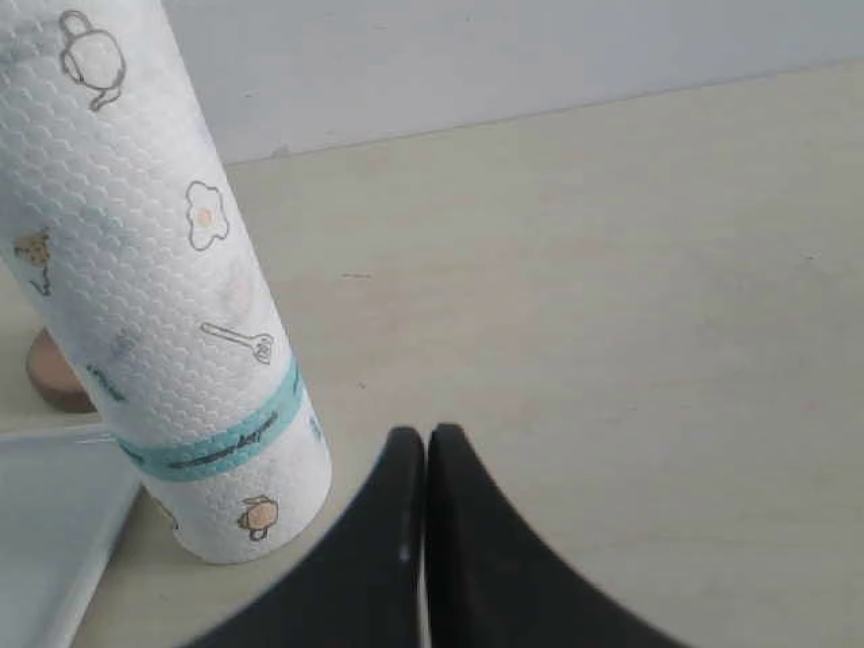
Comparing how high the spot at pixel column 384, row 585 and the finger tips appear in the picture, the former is lower.
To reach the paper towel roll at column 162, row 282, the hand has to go left.
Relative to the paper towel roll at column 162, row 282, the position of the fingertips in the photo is lower.
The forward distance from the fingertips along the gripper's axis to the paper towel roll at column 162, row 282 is 11.8 cm.
